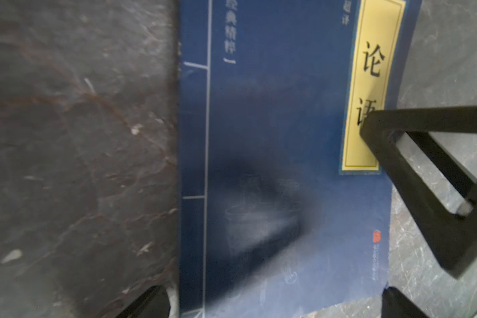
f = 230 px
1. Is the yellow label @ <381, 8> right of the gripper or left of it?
right
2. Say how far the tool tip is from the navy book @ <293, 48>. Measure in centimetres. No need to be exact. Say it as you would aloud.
eleven centimetres
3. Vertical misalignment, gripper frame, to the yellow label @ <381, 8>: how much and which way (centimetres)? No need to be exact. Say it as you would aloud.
up eleven centimetres
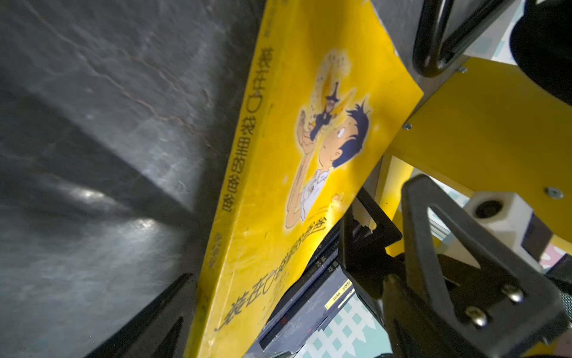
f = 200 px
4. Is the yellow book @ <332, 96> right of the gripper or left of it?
right
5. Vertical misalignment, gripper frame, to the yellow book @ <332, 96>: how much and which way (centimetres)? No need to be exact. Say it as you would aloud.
up eight centimetres
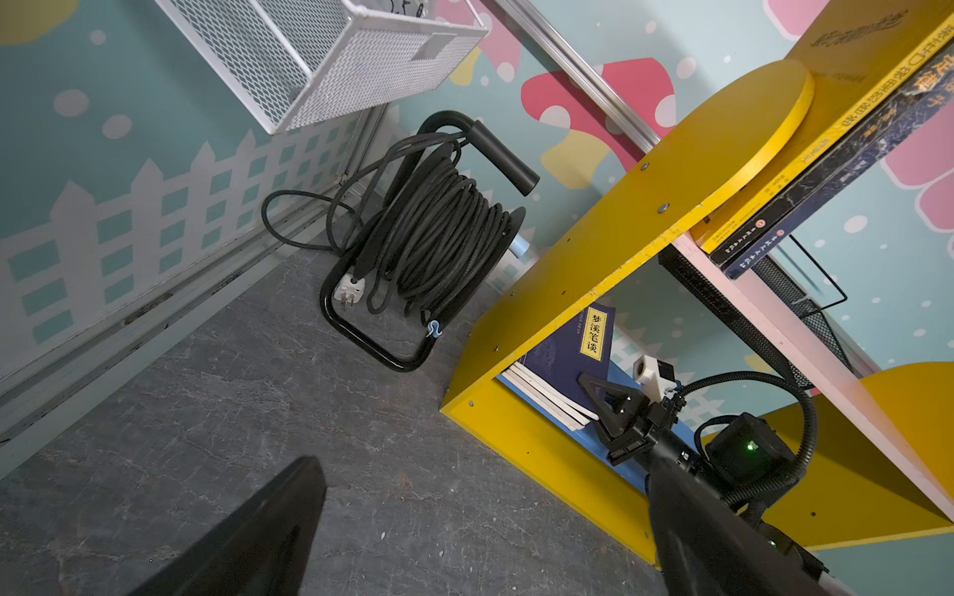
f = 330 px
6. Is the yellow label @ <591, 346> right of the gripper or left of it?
right
